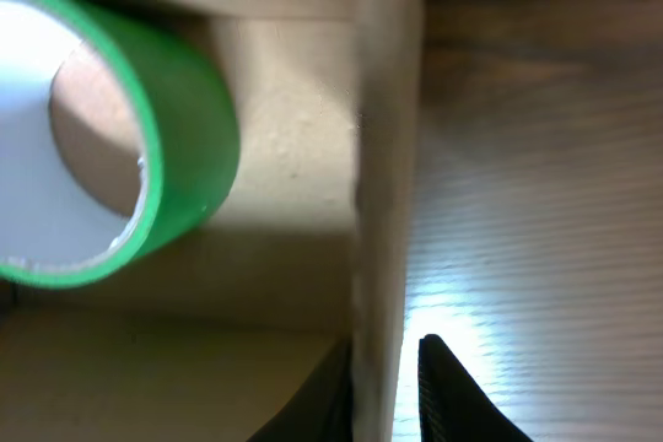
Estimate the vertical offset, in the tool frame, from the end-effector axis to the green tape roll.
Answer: up: 5 mm
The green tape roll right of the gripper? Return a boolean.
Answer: false
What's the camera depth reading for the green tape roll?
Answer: 141 mm
